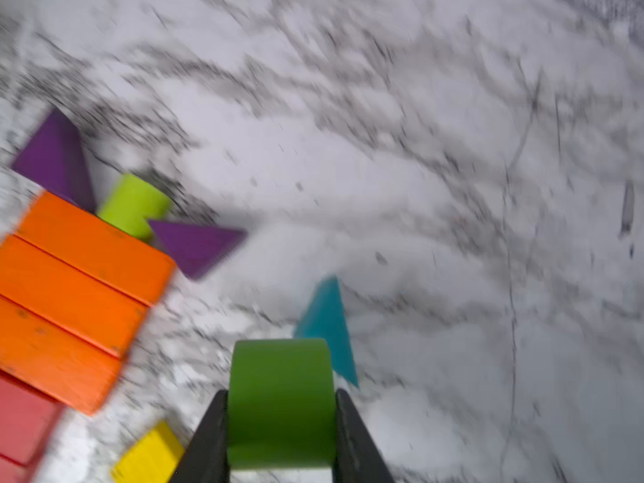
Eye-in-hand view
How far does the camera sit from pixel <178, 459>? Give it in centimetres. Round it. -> Relative to the camera, pixel <178, 459> sits at a depth of 15 centimetres.
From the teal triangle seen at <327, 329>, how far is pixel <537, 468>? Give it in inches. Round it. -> Taking depth into account, the teal triangle seen at <327, 329> and pixel <537, 468> are 7 inches apart.
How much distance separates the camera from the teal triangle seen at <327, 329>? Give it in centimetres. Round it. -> The teal triangle seen at <327, 329> lies at roughly 17 centimetres from the camera.
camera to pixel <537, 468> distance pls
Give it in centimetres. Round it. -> The distance between the lens and pixel <537, 468> is 21 centimetres.
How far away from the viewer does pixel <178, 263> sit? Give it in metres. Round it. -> Looking through the camera, pixel <178, 263> is about 0.15 metres away.
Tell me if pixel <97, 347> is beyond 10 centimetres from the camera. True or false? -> True.
